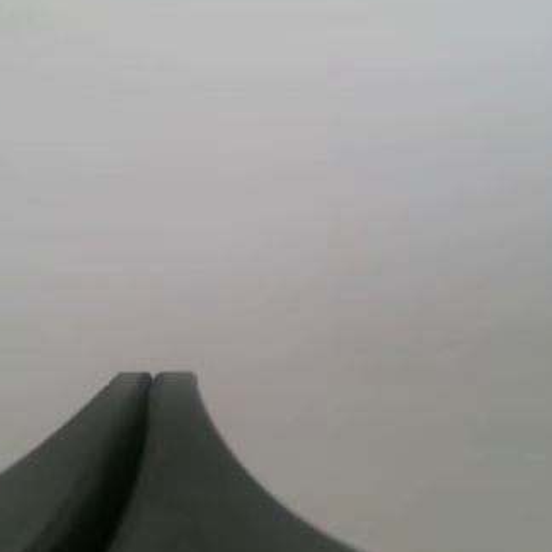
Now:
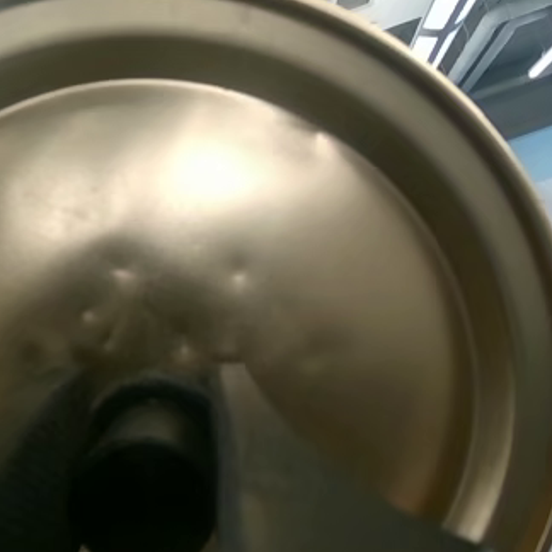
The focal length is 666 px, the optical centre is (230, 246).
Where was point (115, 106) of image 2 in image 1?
out of view
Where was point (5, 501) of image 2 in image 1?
on the gripper
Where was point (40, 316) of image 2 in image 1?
out of view
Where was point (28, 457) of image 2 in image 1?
on the gripper
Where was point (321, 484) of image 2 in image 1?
on the gripper
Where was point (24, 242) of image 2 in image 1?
out of view
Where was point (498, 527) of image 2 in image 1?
out of view
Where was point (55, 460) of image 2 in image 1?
on the gripper
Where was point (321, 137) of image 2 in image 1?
out of view
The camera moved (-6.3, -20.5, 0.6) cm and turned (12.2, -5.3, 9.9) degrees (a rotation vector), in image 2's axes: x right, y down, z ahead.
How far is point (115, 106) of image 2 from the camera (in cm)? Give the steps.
Match in image 1: out of view, so can't triangulate
Depth by eye ≈ 14.3 cm
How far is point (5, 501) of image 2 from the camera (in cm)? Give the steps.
Match in image 1: it moves with the camera, so can't triangulate
Depth by eye ≈ 8.4 cm
